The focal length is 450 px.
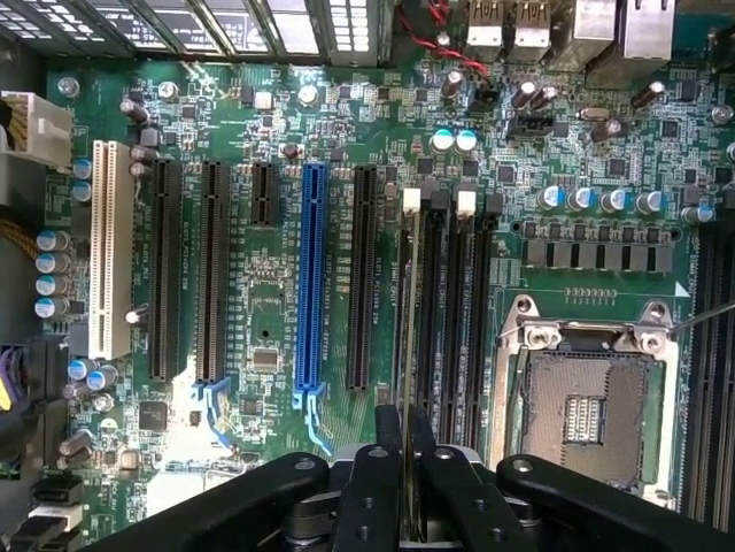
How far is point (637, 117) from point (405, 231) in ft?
0.352

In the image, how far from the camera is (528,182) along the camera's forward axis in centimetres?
18.6

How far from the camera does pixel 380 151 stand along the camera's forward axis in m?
0.187

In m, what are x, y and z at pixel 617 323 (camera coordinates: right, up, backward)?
(0.103, -0.017, -0.185)

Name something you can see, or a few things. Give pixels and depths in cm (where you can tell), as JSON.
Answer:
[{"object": "empty CPU socket", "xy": [587, 391], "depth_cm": 18.7}, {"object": "ram", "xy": [407, 380]}]

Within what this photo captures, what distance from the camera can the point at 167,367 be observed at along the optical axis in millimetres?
183

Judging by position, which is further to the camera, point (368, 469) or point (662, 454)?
point (662, 454)

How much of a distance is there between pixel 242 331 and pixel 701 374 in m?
0.193

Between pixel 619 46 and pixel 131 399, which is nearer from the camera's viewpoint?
pixel 619 46

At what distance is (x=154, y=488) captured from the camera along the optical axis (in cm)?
18.5

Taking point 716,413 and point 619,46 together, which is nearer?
point 619,46

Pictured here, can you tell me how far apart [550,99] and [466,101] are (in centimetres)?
3.2

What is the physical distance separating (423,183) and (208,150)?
9.1cm

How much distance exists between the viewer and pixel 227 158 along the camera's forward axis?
0.618 feet

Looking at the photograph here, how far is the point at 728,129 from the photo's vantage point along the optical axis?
0.185 meters

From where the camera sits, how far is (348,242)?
0.189 metres

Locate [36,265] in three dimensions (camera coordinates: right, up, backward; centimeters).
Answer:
(-13.3, 0.7, -18.0)

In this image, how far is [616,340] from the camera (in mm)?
186
